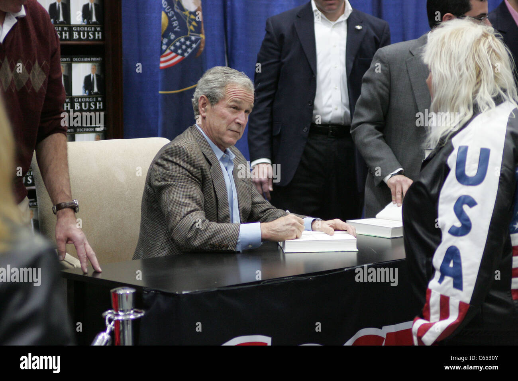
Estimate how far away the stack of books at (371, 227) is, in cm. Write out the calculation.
Opposite edges: (346, 221), (402, 219)
Real span ≈ 21.9 cm
Span in the image = √((402 − 346)² + (221 − 219)²) = 56 px
Focal length ≈ 620 px
Depth = focal length × real span / span in the image = 620 × 21.9 / 56 = 242.5 cm
